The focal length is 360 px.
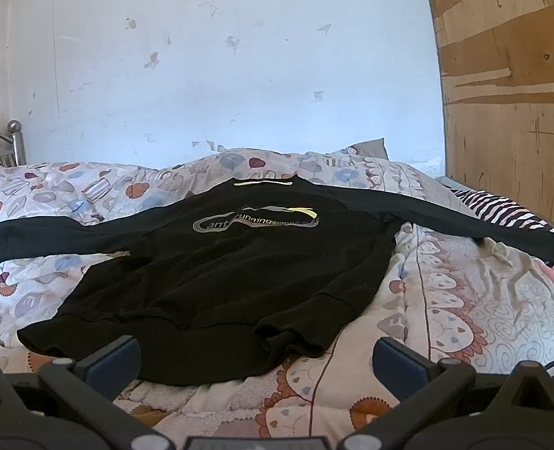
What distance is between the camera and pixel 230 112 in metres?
1.647

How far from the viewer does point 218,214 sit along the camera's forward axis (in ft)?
2.241

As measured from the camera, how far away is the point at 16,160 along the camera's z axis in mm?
1681

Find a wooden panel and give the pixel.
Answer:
(546, 75)

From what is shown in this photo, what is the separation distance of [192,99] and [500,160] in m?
1.361

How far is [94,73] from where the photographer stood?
161.1 cm

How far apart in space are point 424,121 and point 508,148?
2.012ft

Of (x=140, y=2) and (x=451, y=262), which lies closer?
(x=451, y=262)

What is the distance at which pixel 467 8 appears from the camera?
109.2 cm

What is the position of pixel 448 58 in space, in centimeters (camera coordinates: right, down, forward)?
(78.2, -76.4, 138.7)

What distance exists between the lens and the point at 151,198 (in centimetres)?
79.3

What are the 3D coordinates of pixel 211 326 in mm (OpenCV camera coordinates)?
(-63, 98, 337)

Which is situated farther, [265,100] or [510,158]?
[265,100]

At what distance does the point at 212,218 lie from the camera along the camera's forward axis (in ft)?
2.156

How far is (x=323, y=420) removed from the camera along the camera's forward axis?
20.8 cm

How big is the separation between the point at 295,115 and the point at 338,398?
1.550 meters

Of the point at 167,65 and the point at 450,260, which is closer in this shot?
the point at 450,260

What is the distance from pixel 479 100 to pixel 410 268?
112.7 cm
